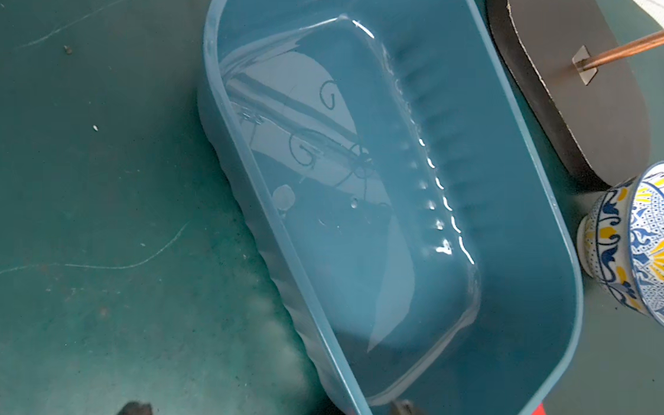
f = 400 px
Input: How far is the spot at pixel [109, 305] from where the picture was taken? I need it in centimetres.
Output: 17.6
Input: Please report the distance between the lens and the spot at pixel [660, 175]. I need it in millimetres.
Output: 348
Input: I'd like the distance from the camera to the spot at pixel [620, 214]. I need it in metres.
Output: 0.318
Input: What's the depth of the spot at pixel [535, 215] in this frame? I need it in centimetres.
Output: 25.3
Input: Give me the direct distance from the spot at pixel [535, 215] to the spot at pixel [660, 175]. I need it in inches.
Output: 6.5
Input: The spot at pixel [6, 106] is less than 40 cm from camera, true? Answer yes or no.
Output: Yes.
